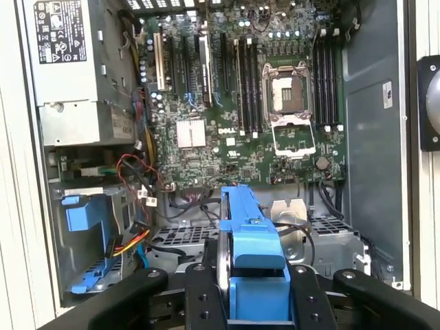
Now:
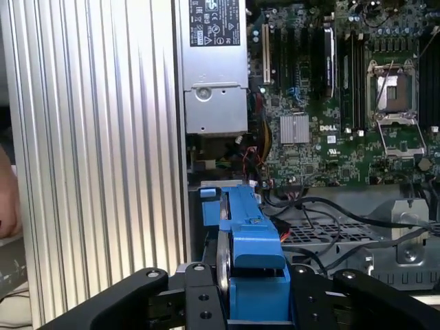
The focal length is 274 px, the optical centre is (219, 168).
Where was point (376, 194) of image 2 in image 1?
[281, 193]
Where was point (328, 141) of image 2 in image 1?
[228, 144]
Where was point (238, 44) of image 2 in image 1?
[85, 60]
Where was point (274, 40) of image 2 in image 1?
[169, 48]
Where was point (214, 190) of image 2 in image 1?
[77, 198]
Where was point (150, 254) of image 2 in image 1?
hidden
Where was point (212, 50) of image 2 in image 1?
[60, 67]
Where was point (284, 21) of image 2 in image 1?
[178, 29]
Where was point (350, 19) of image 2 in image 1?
[241, 24]
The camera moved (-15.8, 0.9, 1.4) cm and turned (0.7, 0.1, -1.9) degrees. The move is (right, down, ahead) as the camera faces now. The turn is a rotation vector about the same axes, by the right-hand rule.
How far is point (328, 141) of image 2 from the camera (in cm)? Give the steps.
Match in image 1: (228, 144)
Lens distortion: small
With the camera's turn undone = (228, 144) rotated by (-0.7, -0.1, 1.9) degrees = (228, 148)
Shift in x = 228 - 328 = -100 px
Pixels from centre = 228 - 219 = 9 px
Depth = (focal length × move right - pixels from centre × move ahead) / shift = (274 × (-15.8) - 9 × 1.4) / (-100) = (-4329.2 - 12.6) / (-100) = -4341.8 / (-100) = 43.4 cm
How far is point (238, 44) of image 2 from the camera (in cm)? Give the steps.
Match in image 1: (85, 60)
Lens distortion: small
With the camera's turn undone = (85, 60) rotated by (-0.7, -0.1, 1.9) degrees = (89, 59)
Shift in x = 89 - 238 = -149 px
Pixels from centre = 89 - 219 = -130 px
Depth = (focal length × move right - pixels from centre × move ahead) / shift = (274 × (-15.8) - (-130) × 1.4) / (-149) = (-4329.2 - (-182)) / (-149) = -4147.2 / (-149) = 27.8 cm
